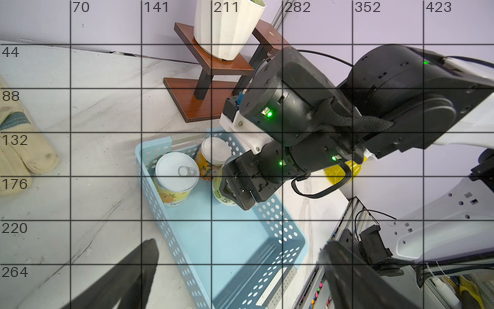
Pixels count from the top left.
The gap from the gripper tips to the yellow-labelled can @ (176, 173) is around 0.239 meters.
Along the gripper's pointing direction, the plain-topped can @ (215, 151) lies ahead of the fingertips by 0.256 meters.
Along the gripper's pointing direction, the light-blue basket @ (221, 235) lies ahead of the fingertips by 0.176 meters.
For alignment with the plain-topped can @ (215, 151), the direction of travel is left.
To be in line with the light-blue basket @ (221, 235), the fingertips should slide 0.042 meters left.
